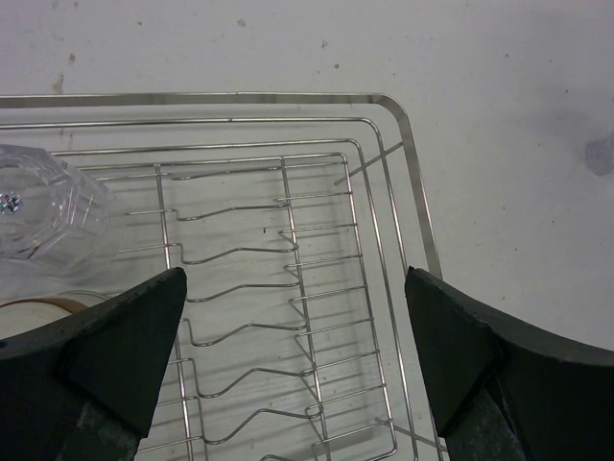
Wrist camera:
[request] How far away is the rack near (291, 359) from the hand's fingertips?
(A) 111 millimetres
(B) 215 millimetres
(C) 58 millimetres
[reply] (B) 215 millimetres
